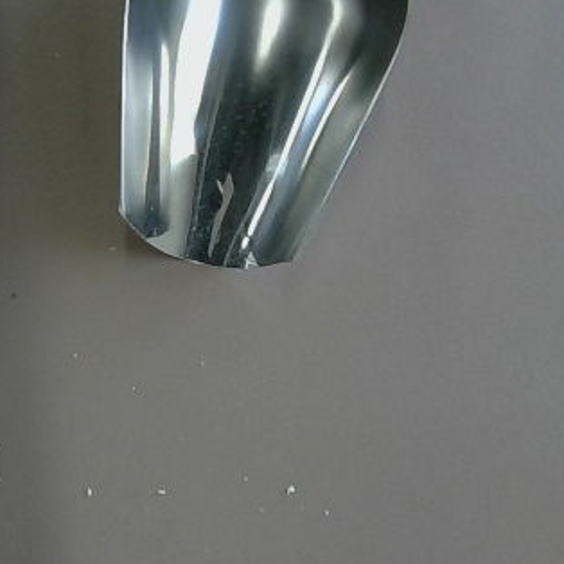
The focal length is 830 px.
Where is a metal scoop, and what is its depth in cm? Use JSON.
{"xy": [259, 70], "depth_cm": 30.2}
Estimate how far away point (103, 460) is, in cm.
33.1
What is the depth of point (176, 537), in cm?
33.5
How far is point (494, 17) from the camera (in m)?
0.326
